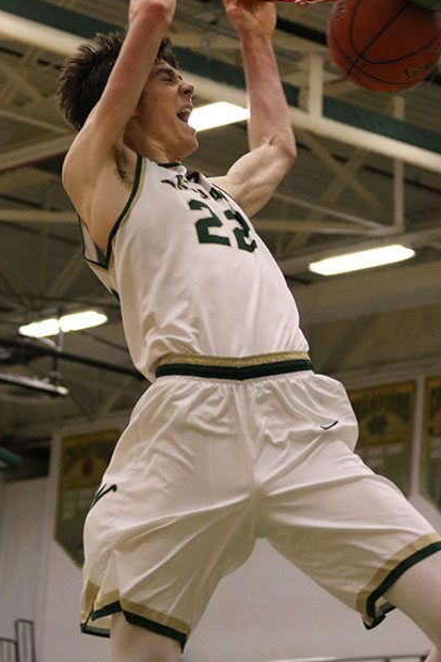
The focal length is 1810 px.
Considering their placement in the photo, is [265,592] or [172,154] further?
[265,592]

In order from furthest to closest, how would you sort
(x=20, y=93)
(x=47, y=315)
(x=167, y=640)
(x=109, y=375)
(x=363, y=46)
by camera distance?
(x=109, y=375), (x=47, y=315), (x=20, y=93), (x=363, y=46), (x=167, y=640)

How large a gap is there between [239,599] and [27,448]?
4.58 meters

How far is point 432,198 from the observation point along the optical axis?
18.4 meters

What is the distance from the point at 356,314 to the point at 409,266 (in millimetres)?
966

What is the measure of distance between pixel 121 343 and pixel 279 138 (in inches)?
606

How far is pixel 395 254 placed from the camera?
16.8 m

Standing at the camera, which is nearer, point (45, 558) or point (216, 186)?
point (216, 186)

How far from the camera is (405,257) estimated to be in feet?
55.2

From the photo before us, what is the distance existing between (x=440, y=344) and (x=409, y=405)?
0.80 metres

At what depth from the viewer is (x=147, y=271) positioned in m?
4.63

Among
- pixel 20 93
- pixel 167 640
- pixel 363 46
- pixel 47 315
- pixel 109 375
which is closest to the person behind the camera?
pixel 167 640

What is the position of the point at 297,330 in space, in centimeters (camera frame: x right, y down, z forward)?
(20, 0, 466)

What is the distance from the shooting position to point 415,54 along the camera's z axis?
17.8 feet

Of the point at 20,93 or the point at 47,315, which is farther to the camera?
the point at 47,315

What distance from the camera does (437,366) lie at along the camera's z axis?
68.3 feet

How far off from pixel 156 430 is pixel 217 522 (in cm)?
30

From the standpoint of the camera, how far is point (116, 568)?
4.39 m

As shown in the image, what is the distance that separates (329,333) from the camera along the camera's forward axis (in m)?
21.8

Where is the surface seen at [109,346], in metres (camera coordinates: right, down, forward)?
(-1.26, 0.18, 20.54)

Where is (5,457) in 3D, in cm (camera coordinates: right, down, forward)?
(-223, 131, 1885)

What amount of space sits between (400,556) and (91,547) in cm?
79

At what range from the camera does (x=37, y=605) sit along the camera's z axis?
2408cm
